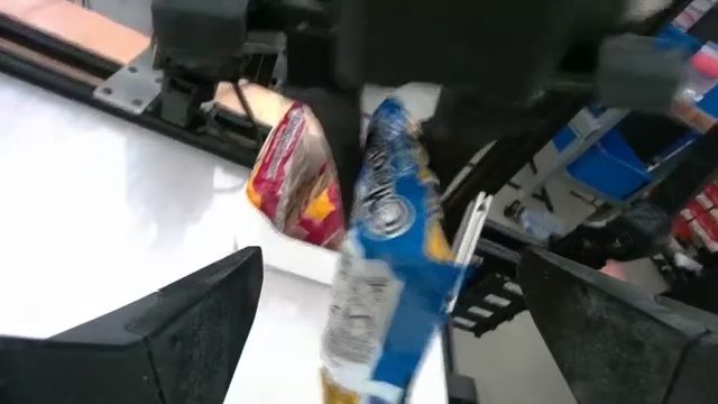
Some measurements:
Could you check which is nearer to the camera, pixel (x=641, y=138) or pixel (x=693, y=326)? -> That would be pixel (x=693, y=326).
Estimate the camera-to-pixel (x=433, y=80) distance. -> About 83 millimetres from the camera.
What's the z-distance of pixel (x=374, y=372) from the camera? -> Around 121 millimetres.
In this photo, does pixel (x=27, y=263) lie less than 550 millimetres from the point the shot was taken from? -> yes
